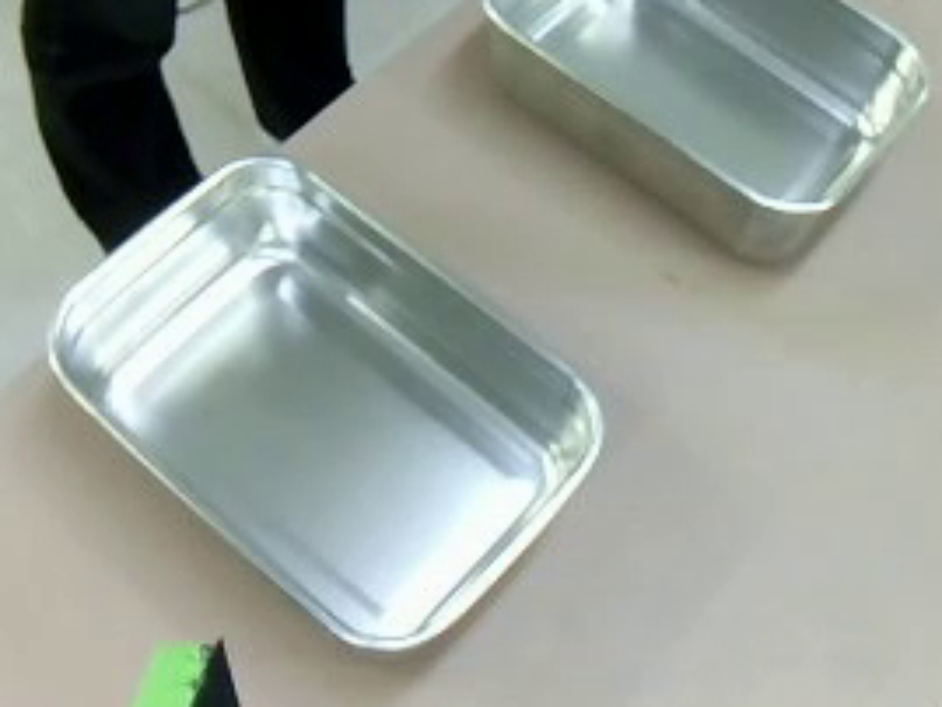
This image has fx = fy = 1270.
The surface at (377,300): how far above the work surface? 0.018 metres
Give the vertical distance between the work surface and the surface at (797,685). 0.000 metres
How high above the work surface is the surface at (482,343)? 0.039 metres
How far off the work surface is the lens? 0.460 metres
